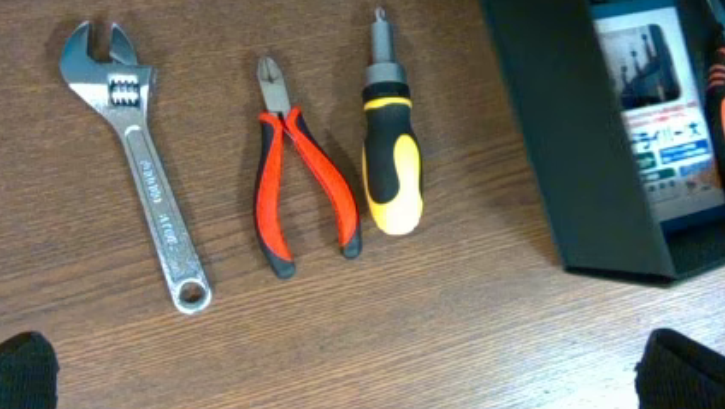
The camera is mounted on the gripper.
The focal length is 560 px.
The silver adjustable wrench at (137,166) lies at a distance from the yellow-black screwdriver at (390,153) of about 5 in.
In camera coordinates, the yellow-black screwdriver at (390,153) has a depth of 11 in.
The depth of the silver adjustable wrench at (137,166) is 11 in.
